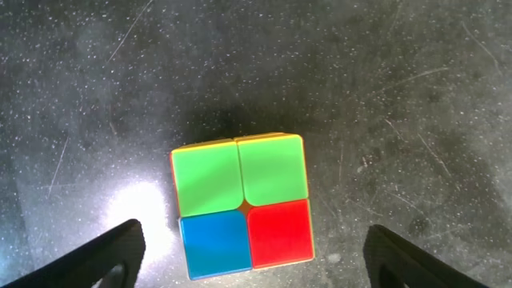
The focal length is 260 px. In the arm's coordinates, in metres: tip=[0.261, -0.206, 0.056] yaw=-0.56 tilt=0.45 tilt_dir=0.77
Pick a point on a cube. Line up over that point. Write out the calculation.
Cube: at (239, 203)
Going straight down, the gripper lands at: (255, 225)
Offset right in the picture: about -0.006 m
Offset up in the picture: about 0.008 m
Picture right, in the arm's axes = (cos(yaw), sin(yaw)) = (cos(-0.56), sin(-0.56)) = (0.847, -0.531)
Picture up, in the arm's axes = (-sin(yaw), cos(yaw)) = (0.531, 0.847)
Move = offset right * picture right + offset up * picture up = -0.006 * (0.847, -0.531) + 0.008 * (0.531, 0.847) = (-0.001, 0.010) m
New position = tip + move = (0.261, -0.206) + (-0.001, 0.010) = (0.260, -0.196) m
Length of the move = sqrt((-0.001)^2 + 0.010^2) = 0.010 m
Lined up before moving (within 0.02 m)? 0.010 < 0.02, so yes
